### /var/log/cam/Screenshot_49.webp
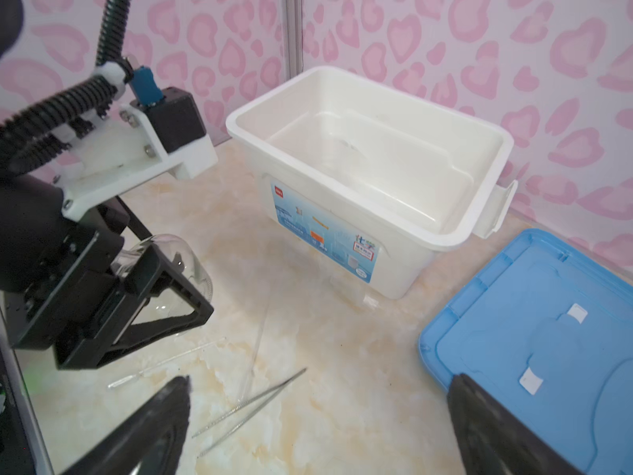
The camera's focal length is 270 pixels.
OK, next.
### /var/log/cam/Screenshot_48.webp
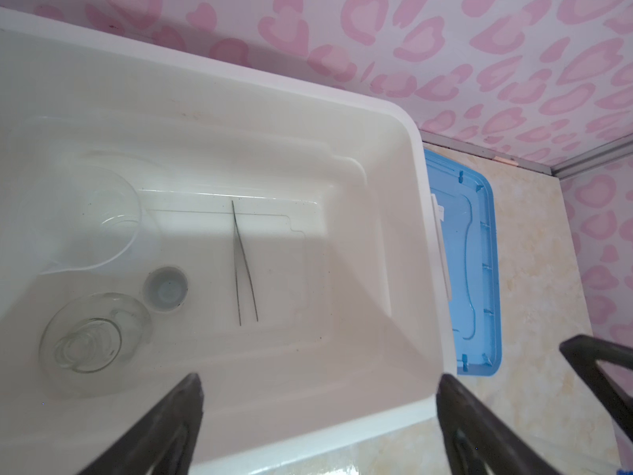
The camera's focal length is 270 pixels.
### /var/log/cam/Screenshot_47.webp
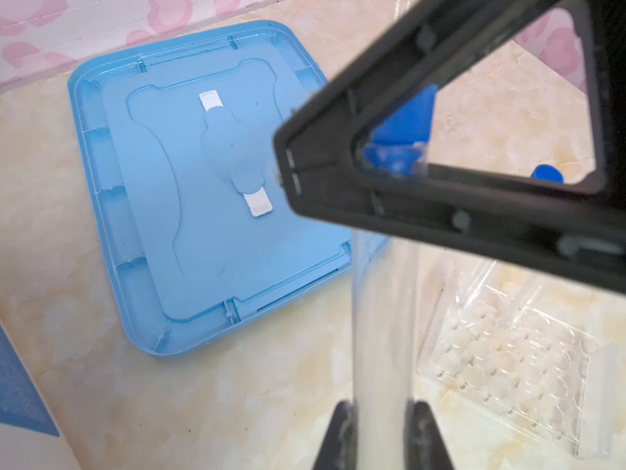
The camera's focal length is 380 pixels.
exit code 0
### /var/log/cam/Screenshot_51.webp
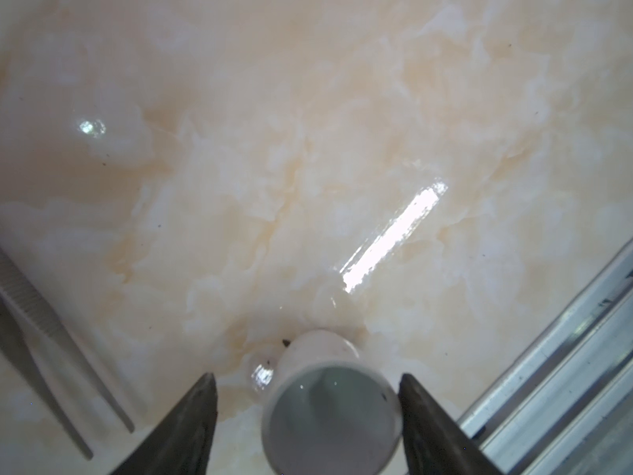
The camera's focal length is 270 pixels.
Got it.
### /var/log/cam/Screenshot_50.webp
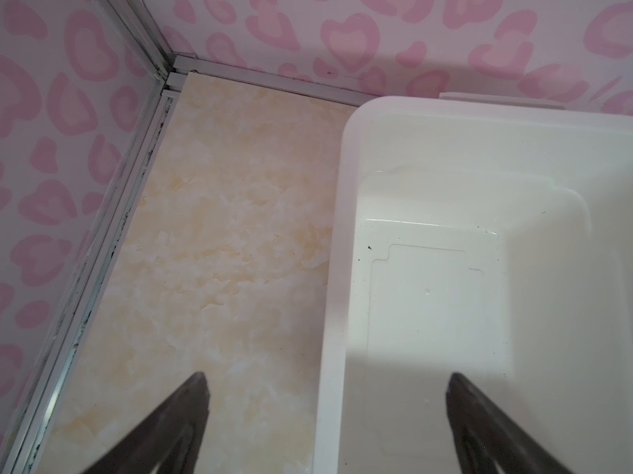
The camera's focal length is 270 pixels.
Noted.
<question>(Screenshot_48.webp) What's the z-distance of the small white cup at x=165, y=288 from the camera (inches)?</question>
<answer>10.5 in</answer>
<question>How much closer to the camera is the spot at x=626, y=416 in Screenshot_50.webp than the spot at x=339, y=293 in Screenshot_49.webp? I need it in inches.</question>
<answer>8.7 in</answer>
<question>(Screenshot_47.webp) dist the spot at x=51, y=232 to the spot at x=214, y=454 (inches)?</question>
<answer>8.8 in</answer>
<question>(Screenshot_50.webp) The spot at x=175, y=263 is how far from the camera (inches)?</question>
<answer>13.1 in</answer>
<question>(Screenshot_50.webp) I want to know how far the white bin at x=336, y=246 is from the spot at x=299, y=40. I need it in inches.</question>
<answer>12.2 in</answer>
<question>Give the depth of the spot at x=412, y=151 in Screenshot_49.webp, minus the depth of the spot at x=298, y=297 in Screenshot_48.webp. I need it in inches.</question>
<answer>3.8 in</answer>
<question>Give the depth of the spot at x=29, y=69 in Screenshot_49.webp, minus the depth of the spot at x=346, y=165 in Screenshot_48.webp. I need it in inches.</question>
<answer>4.4 in</answer>
